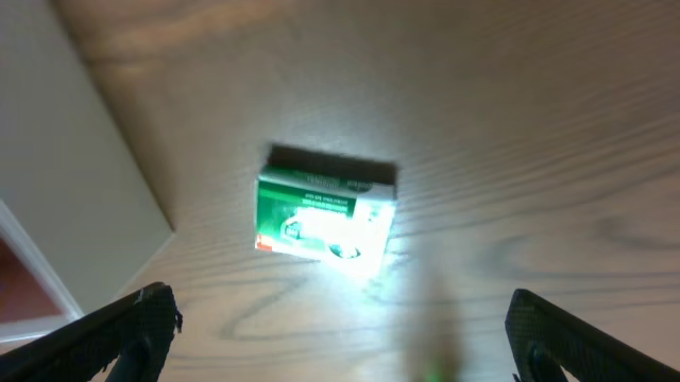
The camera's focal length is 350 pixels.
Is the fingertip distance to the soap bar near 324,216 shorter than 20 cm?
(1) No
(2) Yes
2
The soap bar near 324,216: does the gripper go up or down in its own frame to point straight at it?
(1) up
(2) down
2
